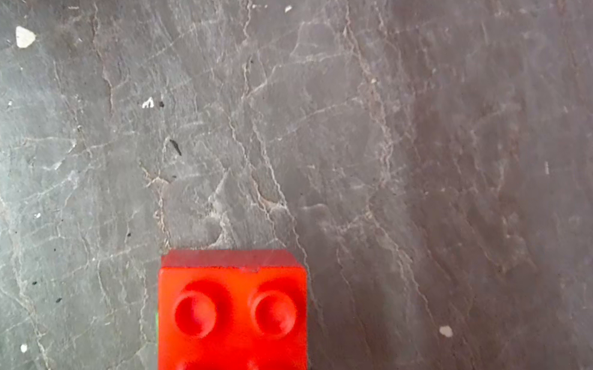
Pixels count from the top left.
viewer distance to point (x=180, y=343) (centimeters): 8
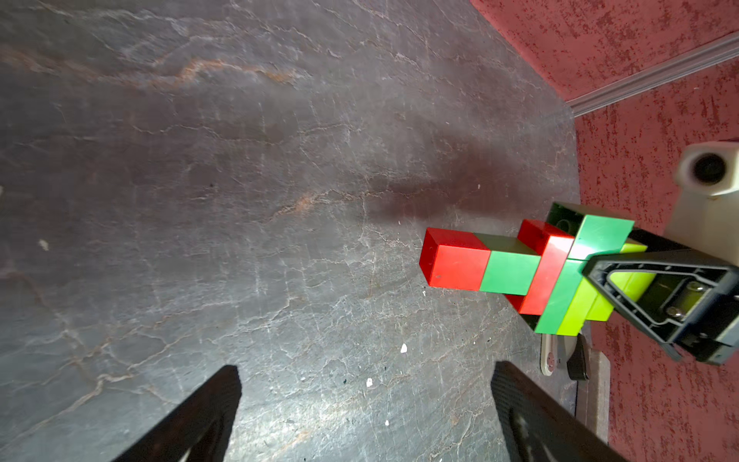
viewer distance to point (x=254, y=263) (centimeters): 19
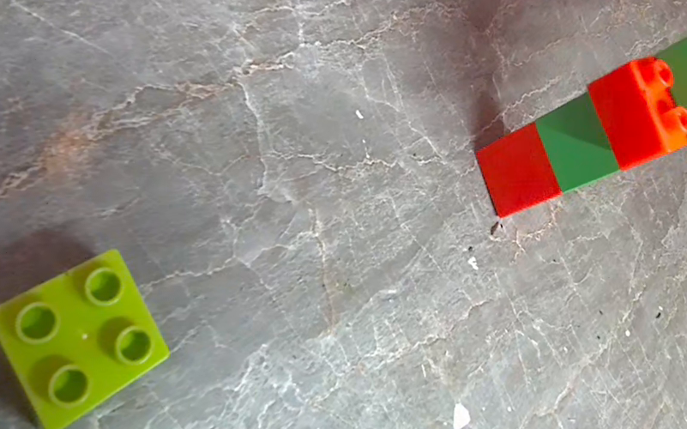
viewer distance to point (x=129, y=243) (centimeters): 19
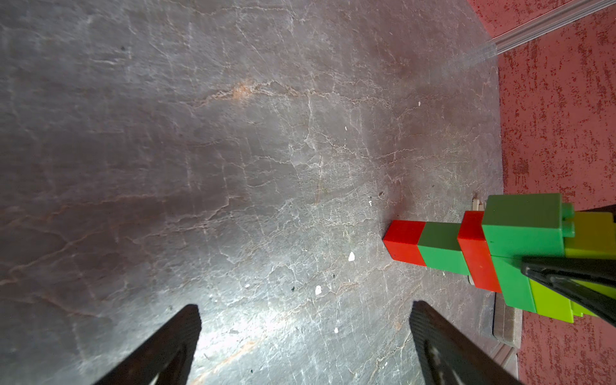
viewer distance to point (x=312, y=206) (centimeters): 19
